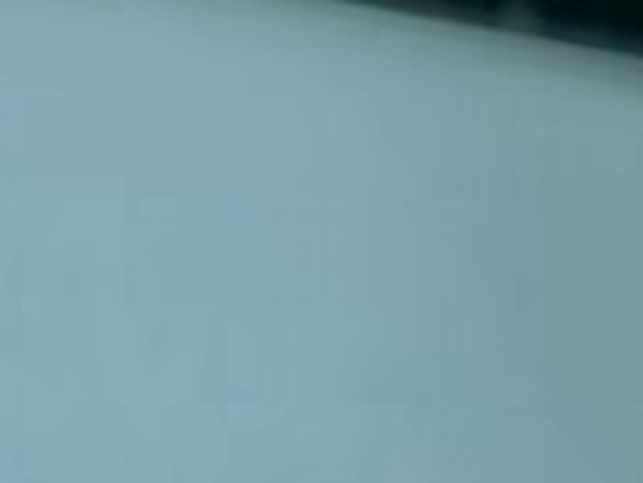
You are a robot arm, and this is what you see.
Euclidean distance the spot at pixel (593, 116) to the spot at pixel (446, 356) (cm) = 17.4
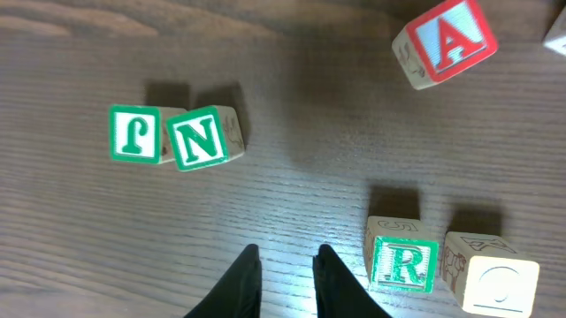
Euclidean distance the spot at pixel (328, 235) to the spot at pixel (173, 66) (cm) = 14.0
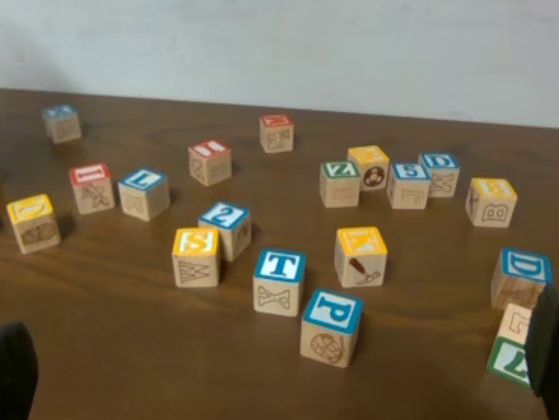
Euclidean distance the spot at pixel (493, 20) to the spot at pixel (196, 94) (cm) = 35.8
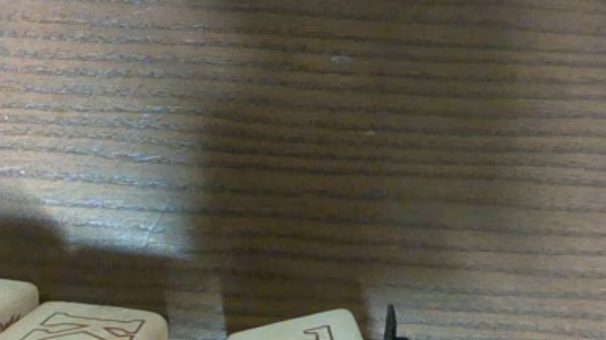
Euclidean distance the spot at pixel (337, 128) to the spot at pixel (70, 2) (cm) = 6.3
